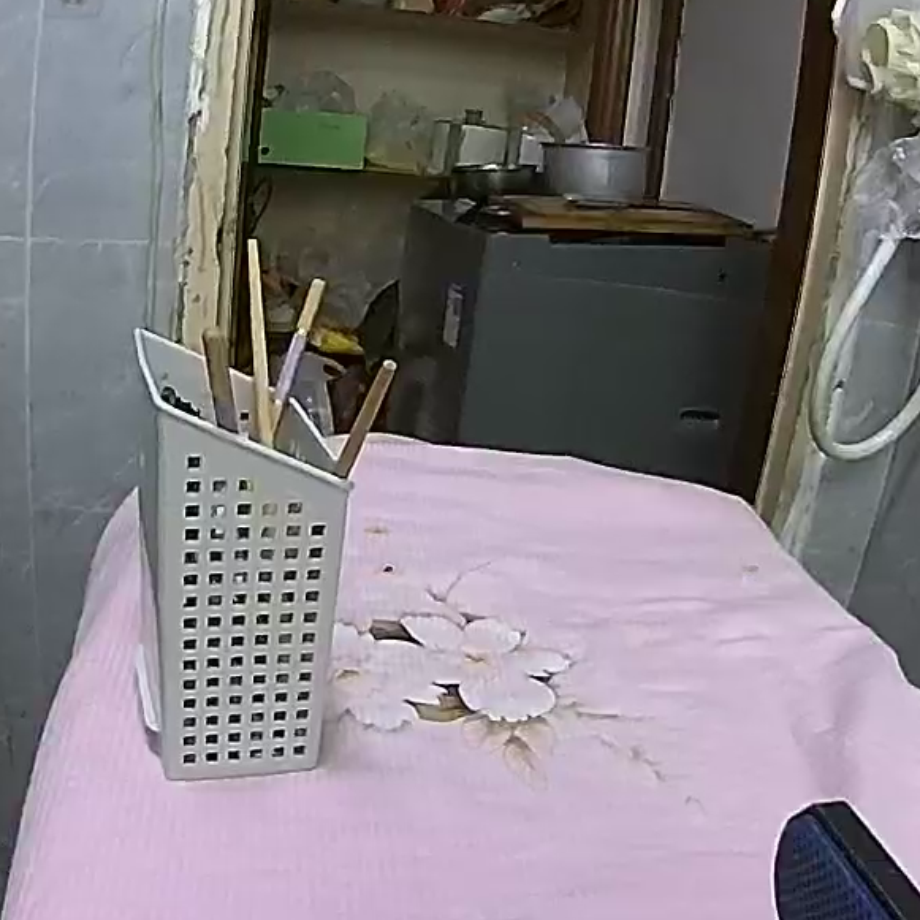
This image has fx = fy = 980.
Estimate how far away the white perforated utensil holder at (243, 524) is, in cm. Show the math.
Real span ≈ 7.5 cm
Edges: (146, 554), (341, 550)
Apparent span = sqrt((341 - 146)^2 + (554 - 550)^2) = 195 px
Depth = focal length * real span / apparent span = 980 * 7.5 / 195 = 37.7 cm
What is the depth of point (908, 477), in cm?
105.3
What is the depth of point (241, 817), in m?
0.389
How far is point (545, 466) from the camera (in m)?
0.771
